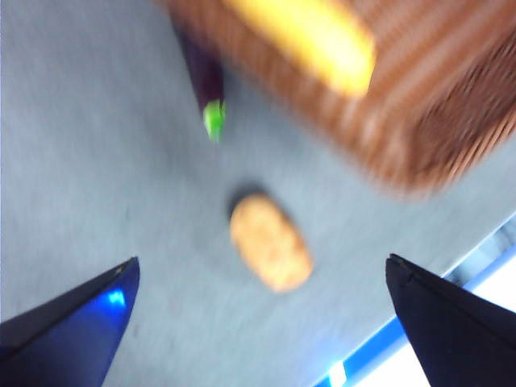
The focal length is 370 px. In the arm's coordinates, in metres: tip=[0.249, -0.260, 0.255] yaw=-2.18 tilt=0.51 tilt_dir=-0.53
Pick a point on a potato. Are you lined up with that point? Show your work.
Potato: at (270, 254)
Going straight down, the gripper lands at: (274, 258)
Gap right in the image ≈ -0.004 m
Gap up in the image ≈ 0.004 m
Image right, in the arm's axes = (cos(yaw), sin(yaw)) = (cos(-2.18), sin(-2.18)) = (-0.572, -0.820)
Image up, in the arm's axes = (-sin(yaw), cos(yaw)) = (0.820, -0.572)
Move = gap right * image right + gap up * image up = -0.004 * (-0.572, -0.820) + 0.004 * (0.820, -0.572) = (0.006, 0.001) m
Target = tip + move = (0.249, -0.260) + (0.006, 0.001) = (0.255, -0.259) m
Length of the move = sqrt(0.006^2 + 0.001^2) = 0.006 m
Lined up (within 0.02 m)? 0.006 < 0.02, so yes
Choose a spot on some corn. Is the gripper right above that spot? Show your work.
Corn: at (310, 36)
Going straight down, the gripper lands at: (274, 258)
Gap right in the image ≈ 0.025 m
Gap up in the image ≈ 0.135 m
Image right, in the arm's axes = (cos(yaw), sin(yaw)) = (cos(-2.18), sin(-2.18)) = (-0.572, -0.820)
Image up, in the arm's axes = (-sin(yaw), cos(yaw)) = (0.820, -0.572)
Move = gap right * image right + gap up * image up = 0.025 * (-0.572, -0.820) + 0.135 * (0.820, -0.572) = (0.096, -0.098) m
Target = tip + move = (0.249, -0.260) + (0.096, -0.098) = (0.345, -0.358) m
Length of the move = sqrt(0.096^2 + (-0.098)^2) = 0.137 m
Lined up (within 0.02 m)? 0.137 >= 0.02, so no
